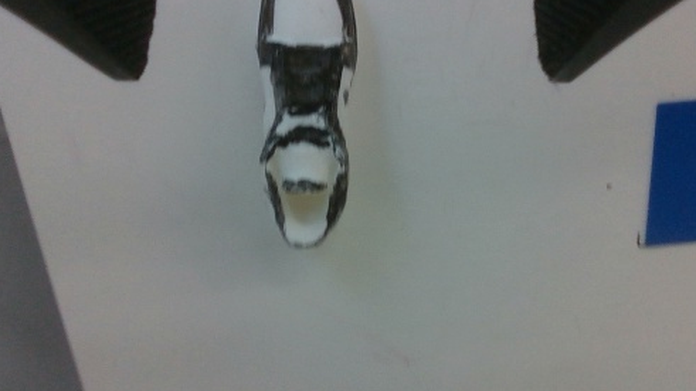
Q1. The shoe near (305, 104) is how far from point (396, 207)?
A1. It comes to 113 millimeters.

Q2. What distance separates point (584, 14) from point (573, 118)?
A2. About 314 millimeters, straight-line.

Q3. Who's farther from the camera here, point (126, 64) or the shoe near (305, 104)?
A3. That would be the shoe near (305, 104).

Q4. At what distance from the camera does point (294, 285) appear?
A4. Point (294, 285) sits about 428 millimeters away.

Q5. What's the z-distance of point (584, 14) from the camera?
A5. The depth is 93 millimeters.

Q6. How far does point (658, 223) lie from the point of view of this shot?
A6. Point (658, 223) sits about 415 millimeters away.

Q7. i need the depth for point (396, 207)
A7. The camera is 408 millimeters from point (396, 207).

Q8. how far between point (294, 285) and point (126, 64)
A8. It comes to 328 millimeters.

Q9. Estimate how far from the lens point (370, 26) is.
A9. Roughly 363 millimeters.

